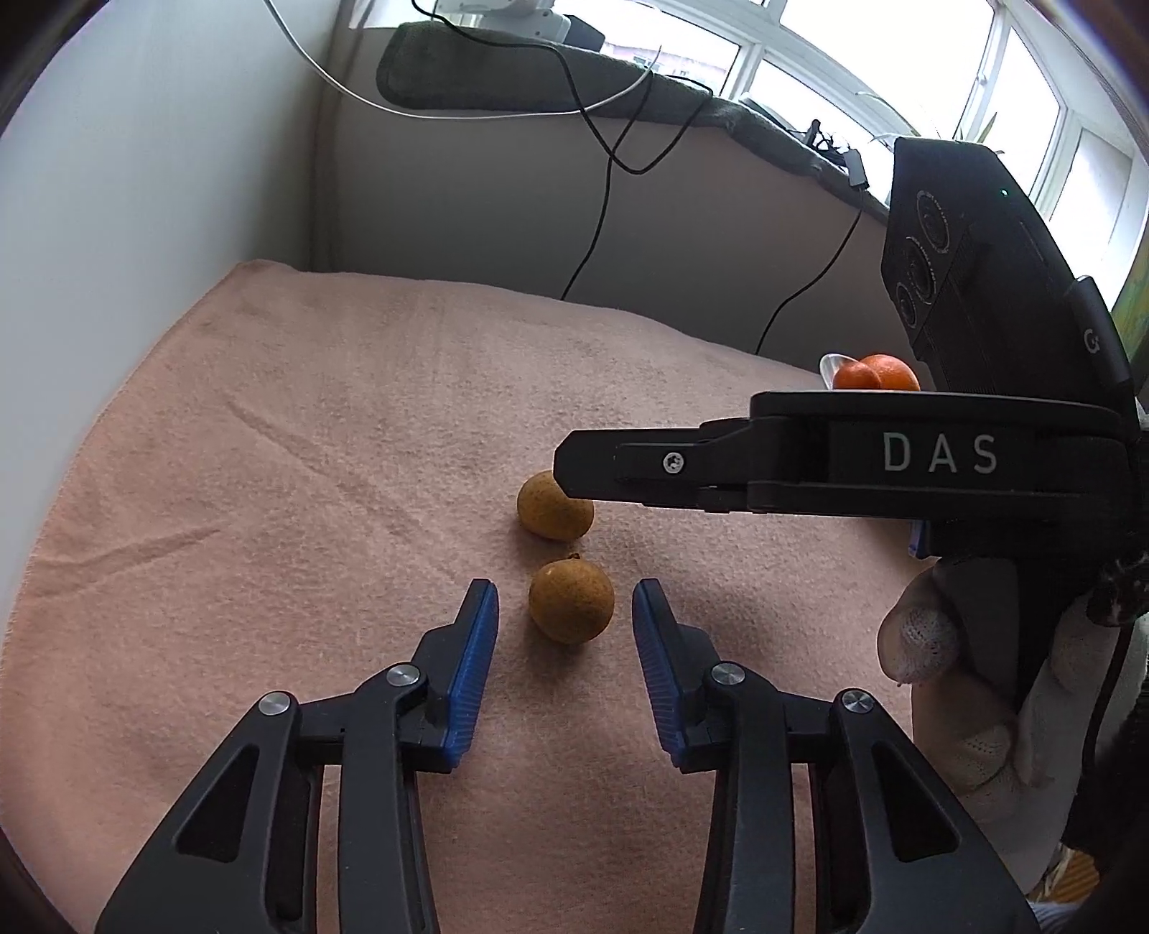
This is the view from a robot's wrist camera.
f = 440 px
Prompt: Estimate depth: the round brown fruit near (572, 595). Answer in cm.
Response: Approximately 12.1 cm

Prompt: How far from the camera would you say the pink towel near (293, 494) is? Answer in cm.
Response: Approximately 13.5 cm

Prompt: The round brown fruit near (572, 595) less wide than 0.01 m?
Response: No

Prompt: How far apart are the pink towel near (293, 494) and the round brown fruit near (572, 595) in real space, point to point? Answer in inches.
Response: Approximately 4.1 in

